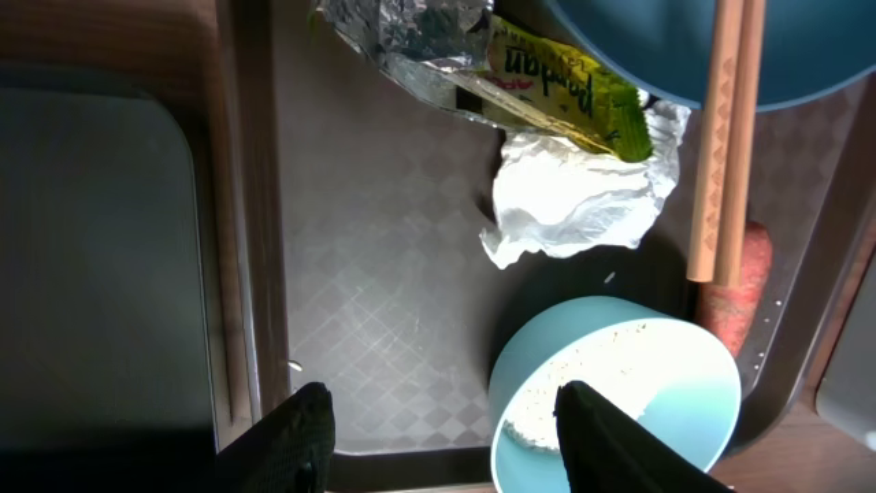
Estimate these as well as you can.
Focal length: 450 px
<question>Where would you grab the white tissue at (575,206), its left or right side, to pull it out toward the nearest side edge of the image?</question>
<answer>Right</answer>
<question>For 'the gripper does not have the white tissue at (575,206) on its ___ side' to be accurate in the camera view, which word goes in the blank, left or right?</question>
<answer>Left</answer>
<question>If a printer prints this photo starting from its bottom edge, which of the white tissue at (575,206) or the yellow-green wrapper at (568,82) gets printed first?</question>
<answer>The white tissue</answer>
